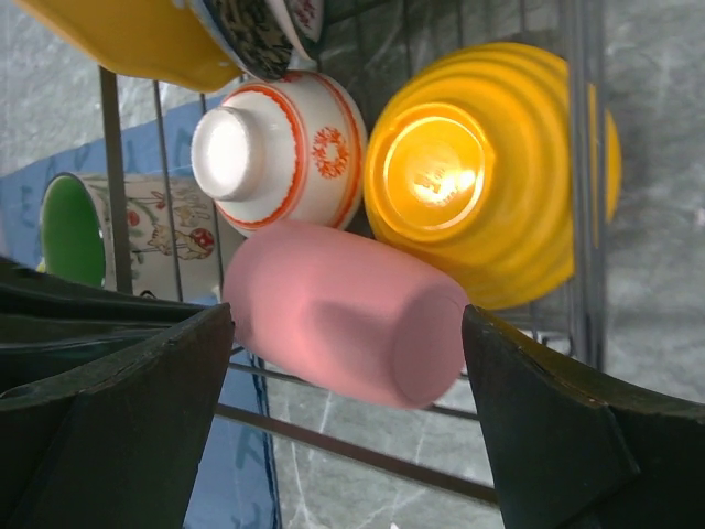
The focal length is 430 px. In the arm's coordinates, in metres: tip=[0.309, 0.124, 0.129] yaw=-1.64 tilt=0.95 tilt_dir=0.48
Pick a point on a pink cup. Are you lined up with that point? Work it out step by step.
Pink cup: at (336, 308)
Spot straight below the gripper: (358, 311)
Offset right in the picture ≈ -0.010 m
Offset up in the picture ≈ 0.000 m
Picture right, in the arm's axes = (cos(yaw), sin(yaw)) = (cos(-1.64), sin(-1.64)) = (-0.069, -0.998)
Picture up, in the arm's axes = (-sin(yaw), cos(yaw)) = (0.998, -0.069)
Move = offset right * picture right + offset up * picture up = -0.010 * (-0.069, -0.998) + 0.000 * (0.998, -0.069) = (0.001, 0.010) m
Goal = tip + move = (0.309, 0.124) + (0.001, 0.010) = (0.310, 0.134) m
Length of the move = sqrt(0.001^2 + 0.010^2) = 0.010 m
Lined up (within 0.02 m)? 0.010 < 0.02, so yes
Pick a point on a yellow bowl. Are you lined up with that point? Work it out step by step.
Yellow bowl: at (468, 165)
Spot straight below the gripper: (358, 311)
Offset right in the picture ≈ 0.024 m
Offset up in the picture ≈ 0.053 m
Picture right, in the arm's axes = (cos(yaw), sin(yaw)) = (cos(-1.64), sin(-1.64)) = (-0.069, -0.998)
Picture up, in the arm's axes = (-sin(yaw), cos(yaw)) = (0.998, -0.069)
Move = offset right * picture right + offset up * picture up = 0.024 * (-0.069, -0.998) + 0.053 * (0.998, -0.069) = (0.051, -0.028) m
Goal = tip + move = (0.309, 0.124) + (0.051, -0.028) = (0.360, 0.096) m
Length of the move = sqrt(0.051^2 + (-0.028)^2) = 0.058 m
Lined up (within 0.02 m)? 0.058 >= 0.02, so no
